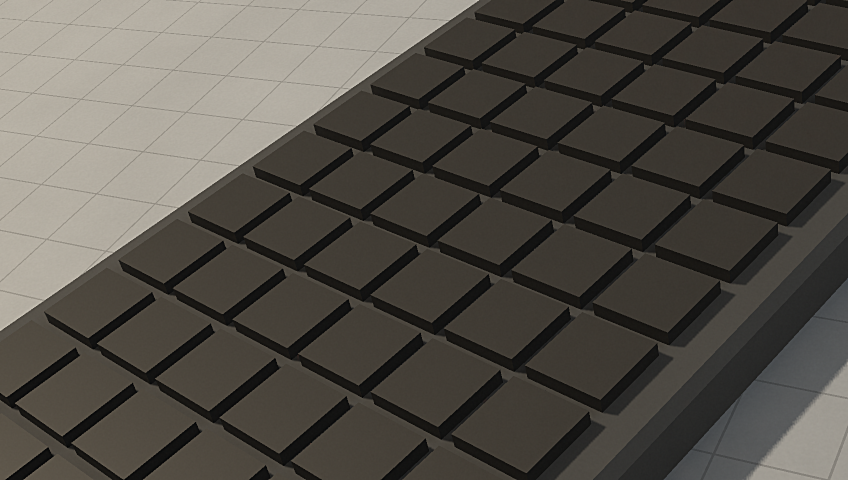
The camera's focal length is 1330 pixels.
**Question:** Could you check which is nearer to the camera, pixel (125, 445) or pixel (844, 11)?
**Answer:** Pixel (125, 445), I think.

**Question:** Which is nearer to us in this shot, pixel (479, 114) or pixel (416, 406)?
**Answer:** Should be pixel (416, 406).

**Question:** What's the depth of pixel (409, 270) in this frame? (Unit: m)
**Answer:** Pixel (409, 270) sits about 0.254 metres away.

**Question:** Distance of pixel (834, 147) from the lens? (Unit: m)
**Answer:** Depth: 0.258 metres.

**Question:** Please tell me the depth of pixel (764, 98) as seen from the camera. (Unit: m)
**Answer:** 0.277 metres from the camera.

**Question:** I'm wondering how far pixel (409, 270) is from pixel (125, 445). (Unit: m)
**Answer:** My estimate is 0.062 metres.

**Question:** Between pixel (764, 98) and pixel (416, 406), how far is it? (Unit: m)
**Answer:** It comes to 0.107 metres.

